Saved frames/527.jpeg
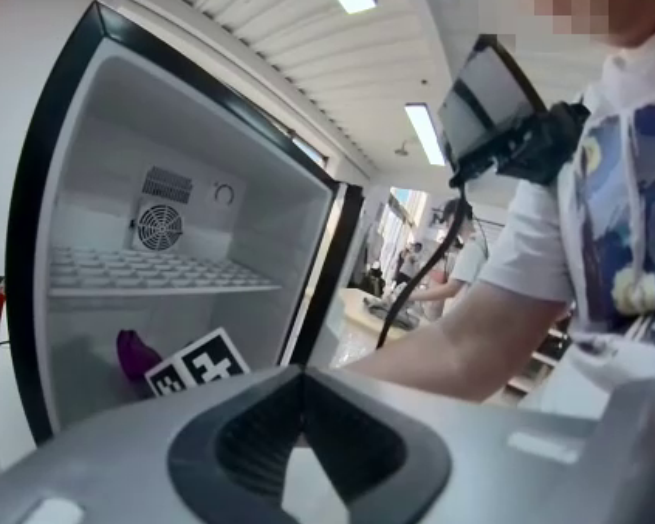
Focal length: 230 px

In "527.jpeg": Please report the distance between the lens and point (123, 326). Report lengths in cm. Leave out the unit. 31.7
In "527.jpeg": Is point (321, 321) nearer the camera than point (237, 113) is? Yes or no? No.
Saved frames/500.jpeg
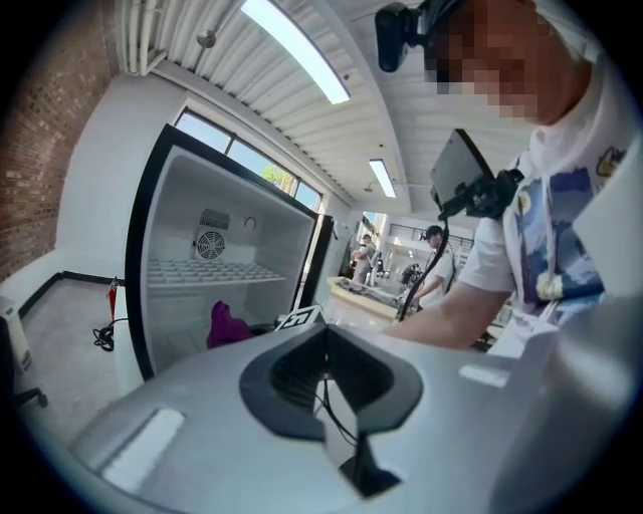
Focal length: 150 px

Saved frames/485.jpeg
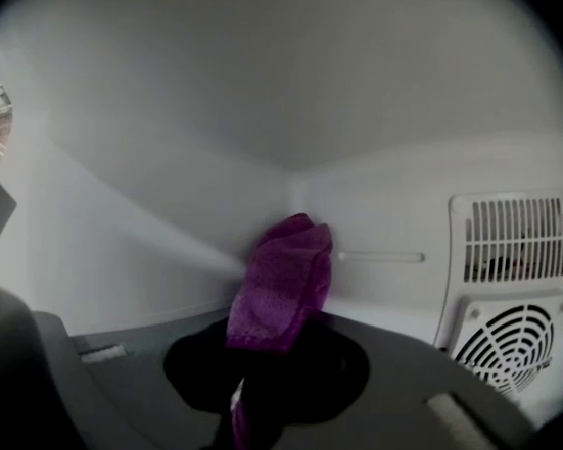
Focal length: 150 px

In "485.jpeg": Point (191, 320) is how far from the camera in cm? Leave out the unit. 6.7
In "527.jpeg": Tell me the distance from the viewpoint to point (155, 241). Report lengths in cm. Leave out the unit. 32.0
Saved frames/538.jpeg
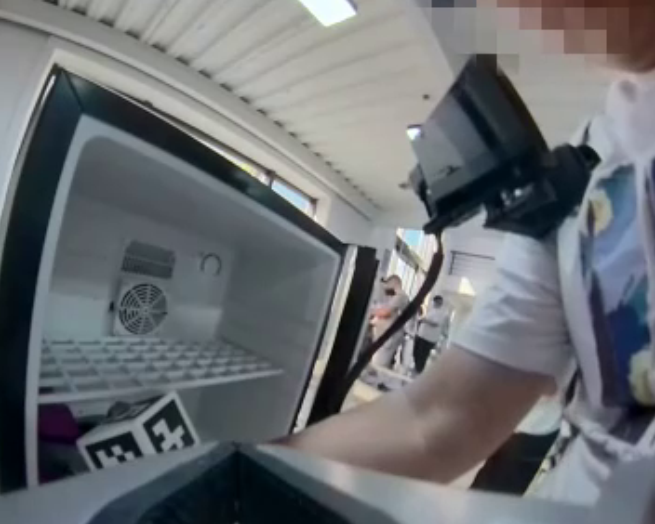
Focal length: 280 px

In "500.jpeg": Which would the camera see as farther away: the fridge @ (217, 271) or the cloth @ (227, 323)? fridge
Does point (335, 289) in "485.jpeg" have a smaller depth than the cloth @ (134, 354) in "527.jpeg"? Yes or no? Yes.
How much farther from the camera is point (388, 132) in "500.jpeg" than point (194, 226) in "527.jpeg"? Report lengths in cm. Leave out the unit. 93.6
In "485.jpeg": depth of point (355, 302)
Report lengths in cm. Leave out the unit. 10.2
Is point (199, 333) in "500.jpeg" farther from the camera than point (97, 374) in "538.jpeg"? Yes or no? Yes.
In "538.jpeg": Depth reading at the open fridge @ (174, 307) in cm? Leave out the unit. 38.1
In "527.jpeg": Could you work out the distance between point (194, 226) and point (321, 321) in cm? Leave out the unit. 28.8
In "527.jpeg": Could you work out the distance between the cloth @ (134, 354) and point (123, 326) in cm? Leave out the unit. 11.2
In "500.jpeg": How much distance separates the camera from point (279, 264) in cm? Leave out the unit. 45.5
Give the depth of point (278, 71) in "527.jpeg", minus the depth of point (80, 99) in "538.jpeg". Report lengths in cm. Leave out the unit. 196.3
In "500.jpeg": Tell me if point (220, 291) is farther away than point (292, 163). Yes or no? No.
